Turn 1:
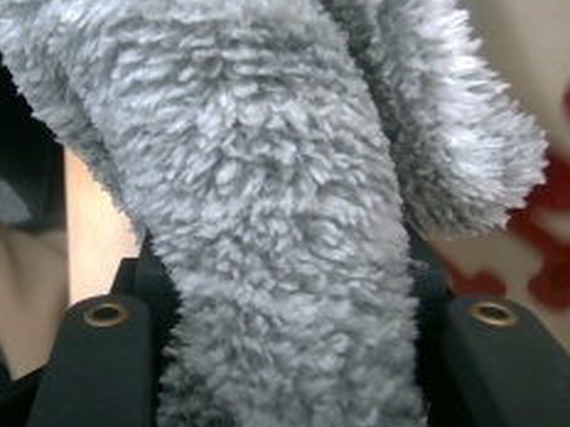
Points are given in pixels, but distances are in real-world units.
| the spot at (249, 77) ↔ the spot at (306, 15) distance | 12mm |
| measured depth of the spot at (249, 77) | 70mm |
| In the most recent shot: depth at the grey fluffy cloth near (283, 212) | 71mm |
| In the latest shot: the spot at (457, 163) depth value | 86mm |
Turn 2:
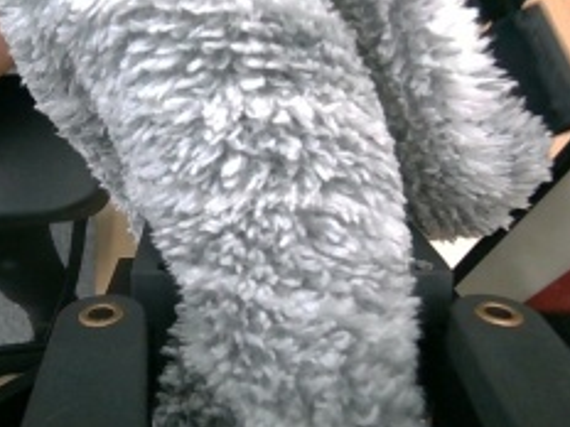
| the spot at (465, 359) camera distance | 69mm |
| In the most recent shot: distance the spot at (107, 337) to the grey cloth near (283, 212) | 28mm |
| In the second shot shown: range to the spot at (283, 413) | 71mm |
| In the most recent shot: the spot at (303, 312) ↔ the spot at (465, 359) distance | 21mm |
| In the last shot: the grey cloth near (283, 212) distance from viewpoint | 72mm |
